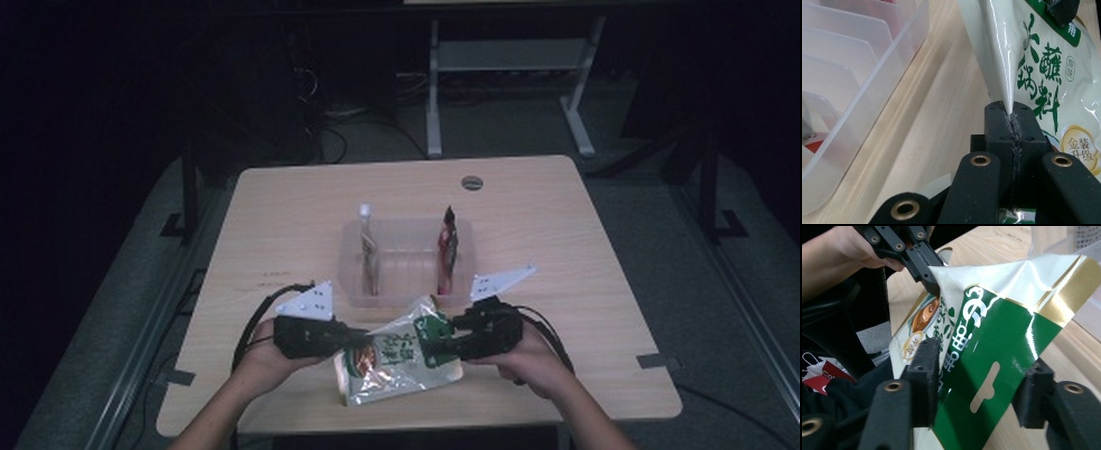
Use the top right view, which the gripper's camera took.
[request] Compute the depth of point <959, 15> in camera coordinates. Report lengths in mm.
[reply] It's 299 millimeters away.
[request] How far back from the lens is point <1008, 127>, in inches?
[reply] Roughly 3.3 inches.
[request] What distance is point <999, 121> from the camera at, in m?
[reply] I'd say 0.088 meters.
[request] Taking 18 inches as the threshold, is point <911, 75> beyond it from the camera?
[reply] nope
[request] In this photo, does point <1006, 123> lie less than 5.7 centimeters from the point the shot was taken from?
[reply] nope
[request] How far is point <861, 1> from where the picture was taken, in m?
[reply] Depth: 0.220 meters.
